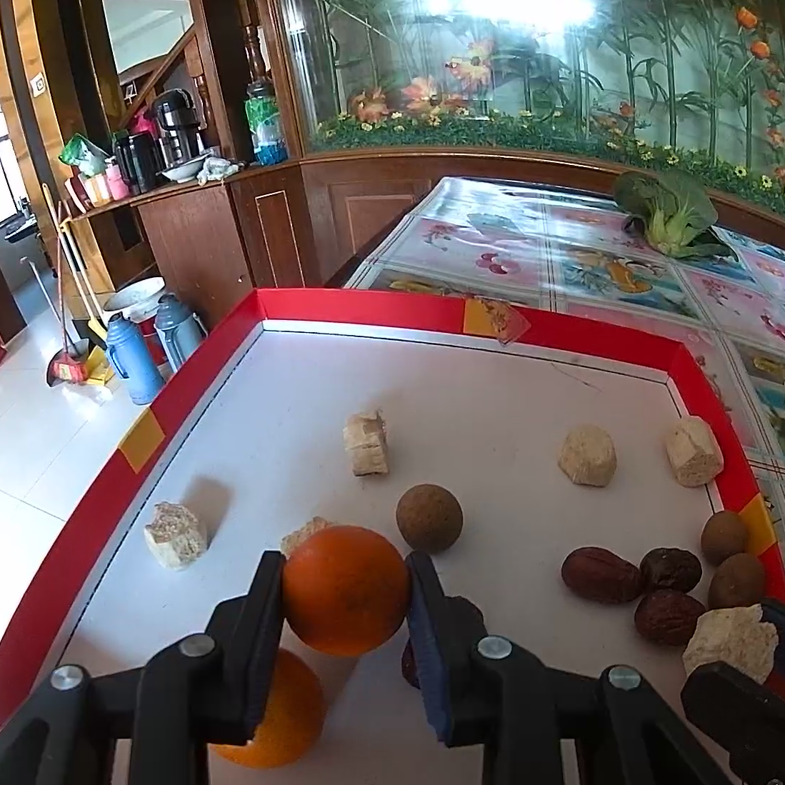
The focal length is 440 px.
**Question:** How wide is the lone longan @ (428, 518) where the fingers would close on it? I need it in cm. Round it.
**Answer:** 2 cm

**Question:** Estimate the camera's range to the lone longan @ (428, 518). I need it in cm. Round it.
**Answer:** 14 cm

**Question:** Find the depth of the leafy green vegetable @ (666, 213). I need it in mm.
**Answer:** 313 mm

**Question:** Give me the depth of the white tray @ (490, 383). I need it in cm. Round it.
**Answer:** 21 cm

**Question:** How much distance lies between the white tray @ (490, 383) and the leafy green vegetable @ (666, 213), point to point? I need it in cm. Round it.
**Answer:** 36 cm

